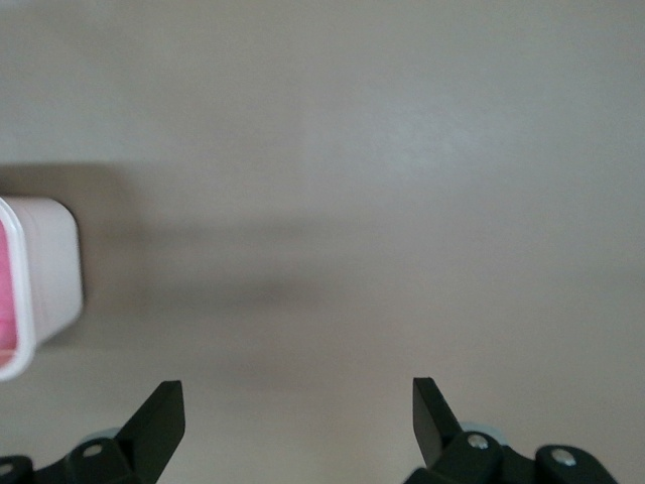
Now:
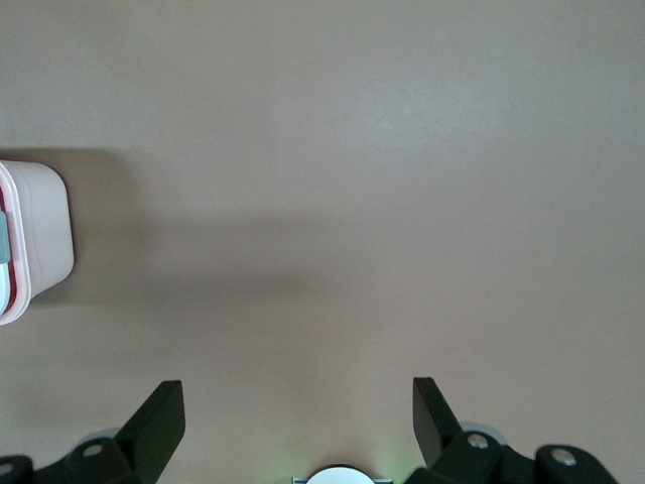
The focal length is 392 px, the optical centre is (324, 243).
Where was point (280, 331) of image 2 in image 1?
[306, 375]
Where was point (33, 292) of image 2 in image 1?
[39, 342]
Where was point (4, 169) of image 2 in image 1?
[8, 208]
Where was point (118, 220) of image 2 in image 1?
[130, 255]
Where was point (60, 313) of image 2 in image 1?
[67, 354]
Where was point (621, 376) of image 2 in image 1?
out of view
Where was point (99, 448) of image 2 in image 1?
on the gripper
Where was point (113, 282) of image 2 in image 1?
[124, 322]
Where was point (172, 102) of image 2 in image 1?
[190, 129]
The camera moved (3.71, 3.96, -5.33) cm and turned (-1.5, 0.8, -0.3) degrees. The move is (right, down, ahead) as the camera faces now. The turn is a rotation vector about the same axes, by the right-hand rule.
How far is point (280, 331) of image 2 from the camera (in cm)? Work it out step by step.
Same point in image 1: (306, 375)
Lens distortion: small
Without the rotation = (306, 375) rotated by (1.5, -0.8, 0.3) degrees = (300, 364)
Parallax in y = 364 − 331 = 33 px
Pixels from centre = 364 − 243 = 121 px
Depth = (focal length × move down − pixels from centre × move ahead) / parallax = (392 × 3.96 − 121 × (-5.33)) / 33 = (1552.32 − (-644.93)) / 33 = 2197.25 / 33 = 66.6 cm
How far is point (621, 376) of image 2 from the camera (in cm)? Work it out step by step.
Same point in image 1: out of view, so can't triangulate
Depth ≈ 65.4 cm
